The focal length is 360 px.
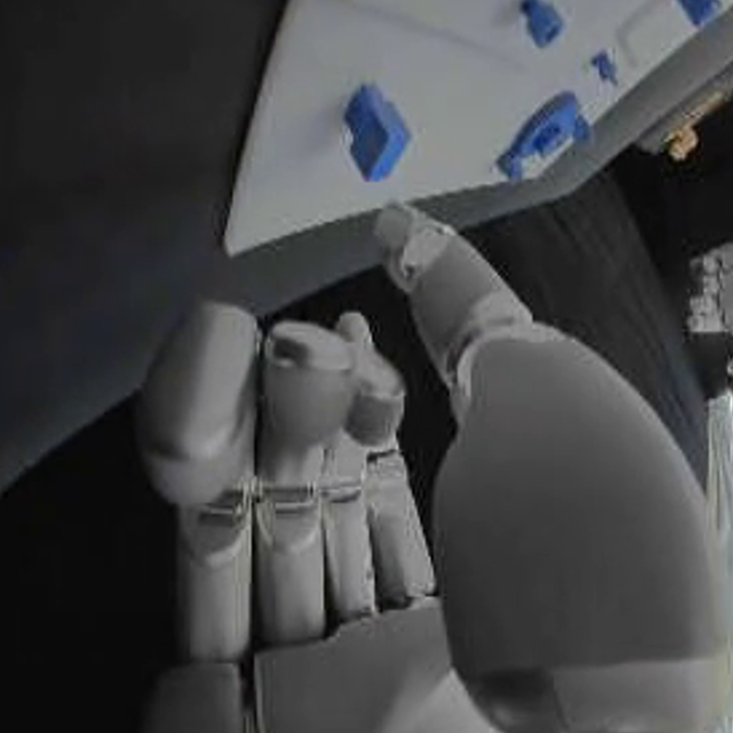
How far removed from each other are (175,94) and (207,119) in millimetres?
16

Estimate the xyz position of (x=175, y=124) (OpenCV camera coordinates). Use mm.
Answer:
(-63, -61, 100)

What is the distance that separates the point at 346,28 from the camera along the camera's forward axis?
0.324 ft

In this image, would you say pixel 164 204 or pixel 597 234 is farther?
pixel 597 234

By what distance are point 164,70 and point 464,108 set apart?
0.153m

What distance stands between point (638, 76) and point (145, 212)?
41.5cm

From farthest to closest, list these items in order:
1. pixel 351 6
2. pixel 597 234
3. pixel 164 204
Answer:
pixel 597 234
pixel 164 204
pixel 351 6

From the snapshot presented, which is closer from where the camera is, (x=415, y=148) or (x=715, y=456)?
(x=415, y=148)

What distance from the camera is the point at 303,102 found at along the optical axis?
0.119m

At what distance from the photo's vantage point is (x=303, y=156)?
0.145 m

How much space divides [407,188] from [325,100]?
0.119 meters

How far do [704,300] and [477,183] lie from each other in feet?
0.994

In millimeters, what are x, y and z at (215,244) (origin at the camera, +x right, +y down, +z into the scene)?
(-75, -48, 169)

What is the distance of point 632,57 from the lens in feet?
0.641

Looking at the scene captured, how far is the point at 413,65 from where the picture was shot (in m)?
0.129

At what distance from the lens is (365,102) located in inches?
4.98

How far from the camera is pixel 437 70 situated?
13.8 cm

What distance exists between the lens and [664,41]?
18.7 centimetres

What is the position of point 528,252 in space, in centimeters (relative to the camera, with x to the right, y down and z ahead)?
(58.4, -34.6, 121.3)

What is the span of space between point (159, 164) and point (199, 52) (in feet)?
0.118

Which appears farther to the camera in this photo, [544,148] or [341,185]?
[544,148]

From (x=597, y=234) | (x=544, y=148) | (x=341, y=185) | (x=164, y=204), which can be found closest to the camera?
(x=164, y=204)

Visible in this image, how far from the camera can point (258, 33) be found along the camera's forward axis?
91mm
